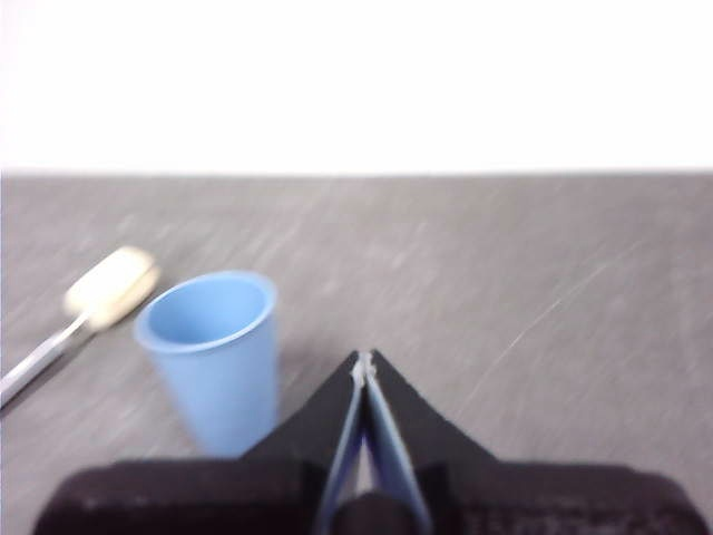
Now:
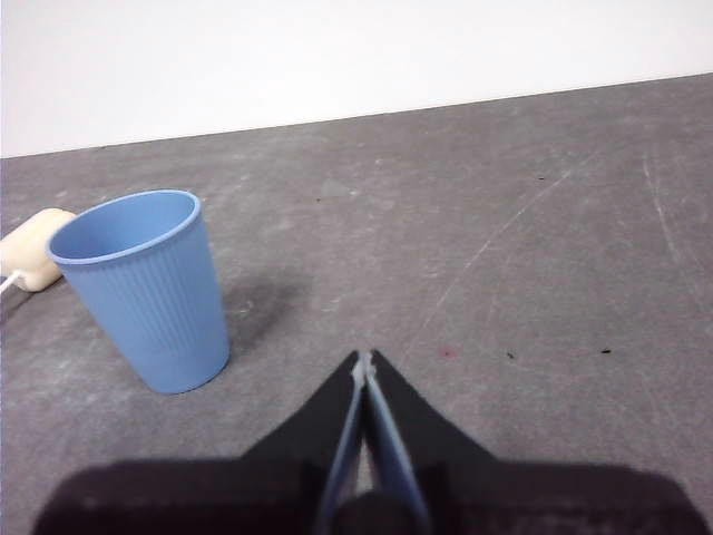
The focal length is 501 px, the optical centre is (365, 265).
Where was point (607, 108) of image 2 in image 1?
[646, 197]
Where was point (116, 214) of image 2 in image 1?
[195, 290]
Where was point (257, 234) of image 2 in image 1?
[306, 294]
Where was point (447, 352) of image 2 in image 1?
hidden
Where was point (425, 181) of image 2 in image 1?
[465, 256]
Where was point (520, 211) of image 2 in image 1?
[554, 303]
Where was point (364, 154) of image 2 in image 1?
[409, 217]
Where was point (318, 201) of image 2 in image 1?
[363, 264]
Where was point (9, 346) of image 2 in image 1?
[74, 387]
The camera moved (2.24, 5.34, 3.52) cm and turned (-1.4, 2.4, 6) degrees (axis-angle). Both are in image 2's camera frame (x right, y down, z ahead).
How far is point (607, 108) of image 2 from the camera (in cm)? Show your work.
Match in image 1: (646, 197)
Lens distortion: small
Corrected for the turn = (646, 197) rotated by (1.4, -2.4, -6) degrees = (611, 159)
Disparity in y = 159 − 108 = 51 px
Pixels from centre = 159 − 265 = -106 px
Depth = (focal length × move down − pixels from centre × move ahead) ÷ disparity = (501 × 5.34 − (-106) × 3.52) ÷ 51 = (2675.34 − (-373.12)) ÷ 51 = 3048.46 ÷ 51 = 59.8 cm
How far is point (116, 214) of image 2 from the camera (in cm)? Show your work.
Match in image 1: (195, 290)
Lens distortion: small
Corrected for the turn = (195, 290) rotated by (1.4, -2.4, -6) degrees = (175, 297)
Disparity in y = 297 − 214 = 83 px
Pixels from centre = 297 − 265 = 32 px
Depth = (focal length × move down − pixels from centre × move ahead) ÷ disparity = (501 × 5.34 − 32 × 3.52) ÷ 83 = (2675.34 − 112.64) ÷ 83 = 2562.7 ÷ 83 = 30.9 cm
